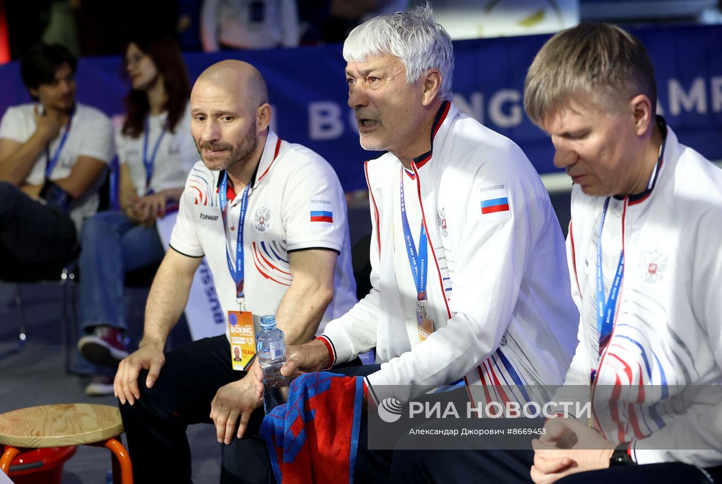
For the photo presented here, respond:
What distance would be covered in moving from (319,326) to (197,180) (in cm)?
68

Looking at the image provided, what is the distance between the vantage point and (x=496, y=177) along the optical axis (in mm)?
2190

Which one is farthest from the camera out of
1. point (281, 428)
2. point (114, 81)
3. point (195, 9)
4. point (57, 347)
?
point (195, 9)

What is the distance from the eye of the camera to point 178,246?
3.10m

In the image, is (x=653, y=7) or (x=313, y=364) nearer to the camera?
(x=313, y=364)

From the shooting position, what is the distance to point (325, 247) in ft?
9.15

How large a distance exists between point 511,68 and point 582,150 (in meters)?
5.76

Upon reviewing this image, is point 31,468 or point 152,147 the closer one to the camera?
point 31,468

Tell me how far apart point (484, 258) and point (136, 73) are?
3267 mm

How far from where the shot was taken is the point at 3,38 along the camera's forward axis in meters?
9.95

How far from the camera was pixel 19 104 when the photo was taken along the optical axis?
6550 millimetres

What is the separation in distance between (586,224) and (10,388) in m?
3.35

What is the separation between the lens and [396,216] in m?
2.47

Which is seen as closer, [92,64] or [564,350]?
[564,350]

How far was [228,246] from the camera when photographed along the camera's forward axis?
2.97 meters

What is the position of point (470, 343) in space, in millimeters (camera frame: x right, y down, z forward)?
(258, 241, 2078)

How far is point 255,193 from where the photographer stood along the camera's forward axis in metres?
2.95

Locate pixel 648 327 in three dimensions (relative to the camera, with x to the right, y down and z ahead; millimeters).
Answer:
(557, 166, 1700)

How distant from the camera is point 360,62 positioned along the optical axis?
7.89ft

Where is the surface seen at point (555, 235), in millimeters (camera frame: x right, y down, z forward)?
(516, -18, 2324)

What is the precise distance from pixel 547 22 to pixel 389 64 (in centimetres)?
882

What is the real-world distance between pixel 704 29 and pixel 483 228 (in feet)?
20.4

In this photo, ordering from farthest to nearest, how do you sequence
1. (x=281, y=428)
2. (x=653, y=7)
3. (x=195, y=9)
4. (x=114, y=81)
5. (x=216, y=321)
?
1. (x=653, y=7)
2. (x=195, y=9)
3. (x=114, y=81)
4. (x=216, y=321)
5. (x=281, y=428)
